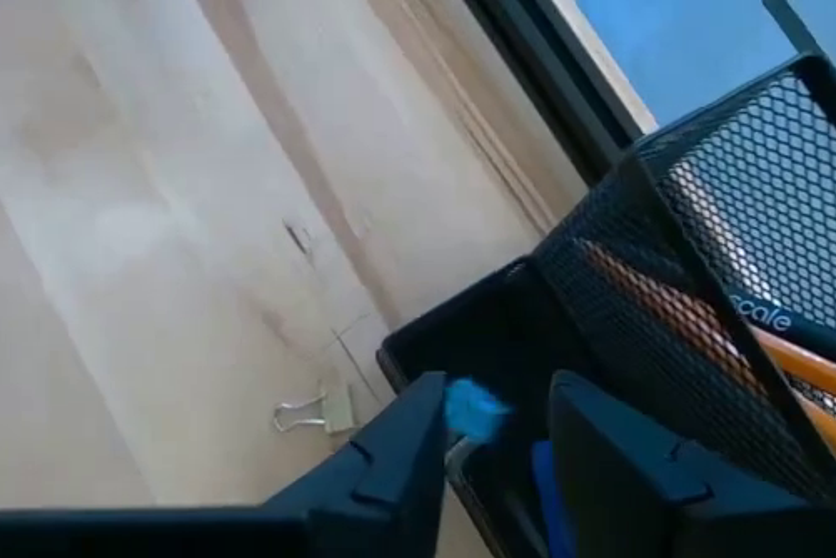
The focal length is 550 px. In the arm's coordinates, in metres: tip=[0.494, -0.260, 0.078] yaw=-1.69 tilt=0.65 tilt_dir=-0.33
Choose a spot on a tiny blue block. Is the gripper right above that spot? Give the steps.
Tiny blue block: pixel (473, 406)
Where the gripper would land: (451, 418)
Error right in the picture ≈ 0.007 m
Error up in the picture ≈ 0.004 m
Picture right, in the arm's axes = (cos(yaw), sin(yaw)) = (cos(-1.69), sin(-1.69)) = (-0.119, -0.993)
Picture up, in the arm's axes = (-sin(yaw), cos(yaw)) = (0.993, -0.119)
Move = error right × picture right + error up × picture up = 0.007 × (-0.119, -0.993) + 0.004 × (0.993, -0.119) = (0.003, -0.007) m
Goal = tip + move = (0.494, -0.260) + (0.003, -0.007) = (0.497, -0.267) m
Distance to move = √(0.003² + (-0.007)²) = 0.008 m
Lined up (within 0.02 m)? 0.008 < 0.02, so yes
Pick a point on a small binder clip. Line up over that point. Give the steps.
Small binder clip: pixel (316, 411)
Where the gripper would land: (451, 418)
Error right in the picture ≈ -0.044 m
Error up in the picture ≈ 0.002 m
Picture right, in the arm's axes = (cos(yaw), sin(yaw)) = (cos(-1.69), sin(-1.69)) = (-0.119, -0.993)
Picture up, in the arm's axes = (-sin(yaw), cos(yaw)) = (0.993, -0.119)
Move = error right × picture right + error up × picture up = -0.044 × (-0.119, -0.993) + 0.002 × (0.993, -0.119) = (0.007, 0.043) m
Goal = tip + move = (0.494, -0.260) + (0.007, 0.043) = (0.501, -0.217) m
Distance to move = √(0.007² + 0.043²) = 0.044 m
Lined up before moving (within 0.02 m)? 0.044 ≥ 0.02, so no
